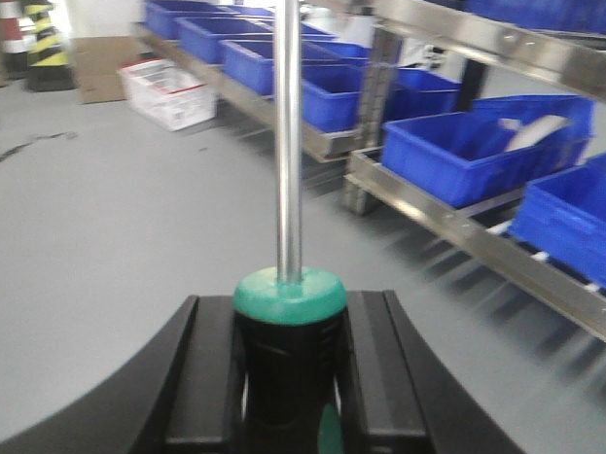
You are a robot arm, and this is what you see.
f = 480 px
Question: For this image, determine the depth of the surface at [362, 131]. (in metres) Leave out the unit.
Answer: 1.840

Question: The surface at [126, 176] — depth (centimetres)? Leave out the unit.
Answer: 220.6

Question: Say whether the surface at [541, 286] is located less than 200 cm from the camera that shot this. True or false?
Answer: true

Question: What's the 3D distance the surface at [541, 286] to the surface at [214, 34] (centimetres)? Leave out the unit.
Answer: 190.3

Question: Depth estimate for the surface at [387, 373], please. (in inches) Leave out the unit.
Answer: 3.6

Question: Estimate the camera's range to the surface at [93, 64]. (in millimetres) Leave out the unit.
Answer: 2765

